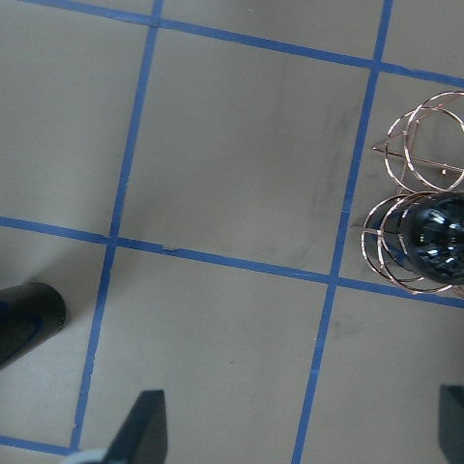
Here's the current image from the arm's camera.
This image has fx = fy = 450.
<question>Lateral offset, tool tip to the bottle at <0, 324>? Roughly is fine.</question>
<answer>229 mm left</answer>
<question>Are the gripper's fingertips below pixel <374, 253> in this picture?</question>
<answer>Yes</answer>
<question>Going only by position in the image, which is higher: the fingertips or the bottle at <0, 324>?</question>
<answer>The bottle at <0, 324></answer>
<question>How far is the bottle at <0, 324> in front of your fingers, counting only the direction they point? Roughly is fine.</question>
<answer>Around 202 mm</answer>
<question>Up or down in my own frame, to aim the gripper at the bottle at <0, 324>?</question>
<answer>Down</answer>
